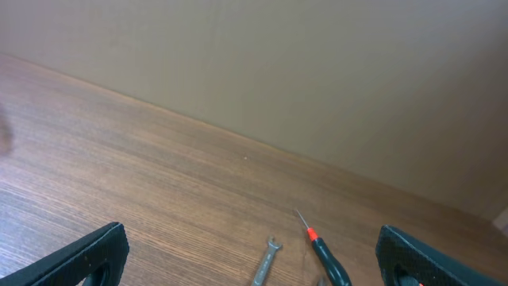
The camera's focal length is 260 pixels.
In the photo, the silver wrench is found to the right of the gripper.
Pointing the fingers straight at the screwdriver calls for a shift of 10.4 centimetres right and 20.7 centimetres down.
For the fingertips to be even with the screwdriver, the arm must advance 15.2 centimetres.
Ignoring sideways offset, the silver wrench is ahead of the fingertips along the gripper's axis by 18.4 centimetres.
